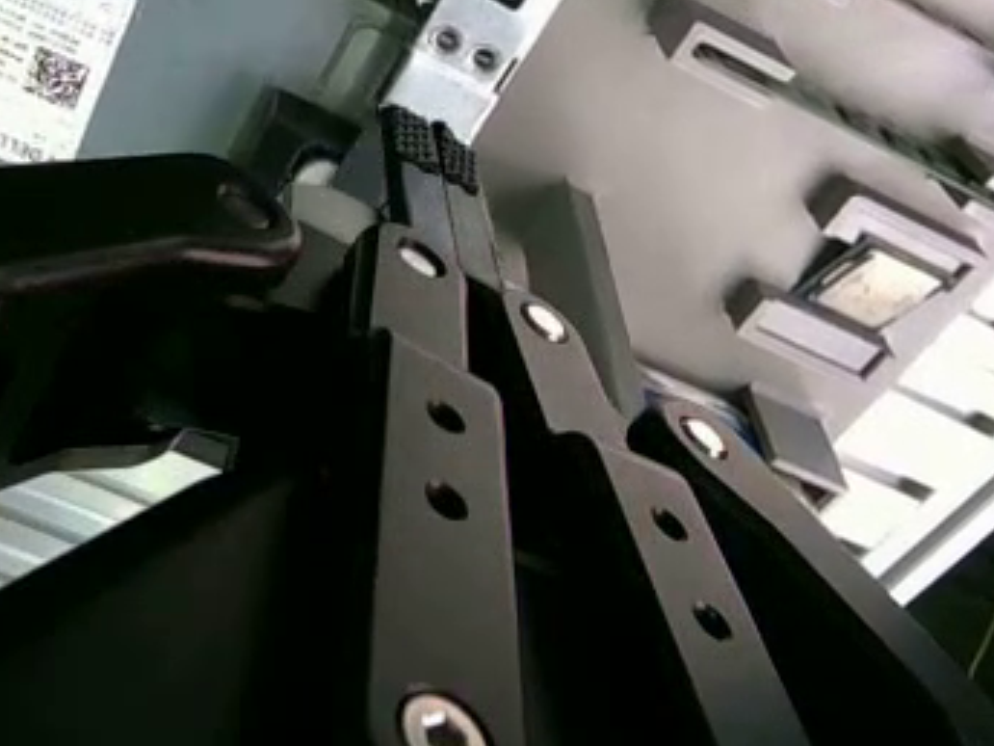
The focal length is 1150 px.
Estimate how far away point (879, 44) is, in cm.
35.5
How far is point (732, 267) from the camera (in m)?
0.402
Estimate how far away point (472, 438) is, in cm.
9.5
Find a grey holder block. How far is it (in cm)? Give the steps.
Pixel: (741, 62)
Opposite edges: (650, 15), (784, 82)
Size in pixels = sqrt((784 - 650)^2 + (82 - 15)^2) = 150 px
Real size: about 4.6 cm
Depth = focal length * real size / size in pixels = 1150 * 4.6 / 150 = 35.3 cm
